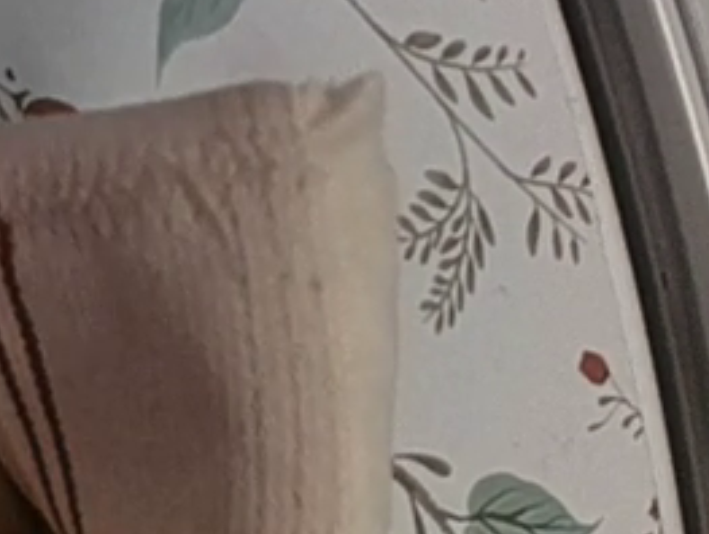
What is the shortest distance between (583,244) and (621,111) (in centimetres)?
5.6

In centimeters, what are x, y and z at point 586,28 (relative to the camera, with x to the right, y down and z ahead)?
(5.5, -5.5, 20.6)

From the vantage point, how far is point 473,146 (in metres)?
0.153

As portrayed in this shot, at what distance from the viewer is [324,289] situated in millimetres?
72

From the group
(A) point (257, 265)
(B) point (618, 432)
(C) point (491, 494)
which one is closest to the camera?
(A) point (257, 265)

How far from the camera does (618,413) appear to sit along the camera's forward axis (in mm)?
168

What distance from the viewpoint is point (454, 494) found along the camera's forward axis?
141 mm

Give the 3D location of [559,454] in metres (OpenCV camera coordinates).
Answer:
(0.036, 0.033, 0.157)

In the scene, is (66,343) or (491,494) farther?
(491,494)

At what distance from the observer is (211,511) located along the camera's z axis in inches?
2.85

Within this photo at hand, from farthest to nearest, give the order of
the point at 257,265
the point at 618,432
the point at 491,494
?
1. the point at 618,432
2. the point at 491,494
3. the point at 257,265

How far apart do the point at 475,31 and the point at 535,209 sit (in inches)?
1.30

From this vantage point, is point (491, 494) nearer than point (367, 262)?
No

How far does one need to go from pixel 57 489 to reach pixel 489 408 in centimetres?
8.2

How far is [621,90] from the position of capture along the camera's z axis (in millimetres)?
208

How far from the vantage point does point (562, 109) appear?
17.0cm

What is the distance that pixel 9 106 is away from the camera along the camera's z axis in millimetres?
105

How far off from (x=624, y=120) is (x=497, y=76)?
6.3 cm

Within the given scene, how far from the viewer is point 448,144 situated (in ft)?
0.491

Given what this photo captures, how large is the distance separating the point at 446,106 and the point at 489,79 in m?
0.013

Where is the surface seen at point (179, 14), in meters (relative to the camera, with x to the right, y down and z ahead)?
(-0.024, -0.035, 0.121)

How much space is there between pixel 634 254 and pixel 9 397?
16.2 centimetres

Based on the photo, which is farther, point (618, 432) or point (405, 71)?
point (618, 432)
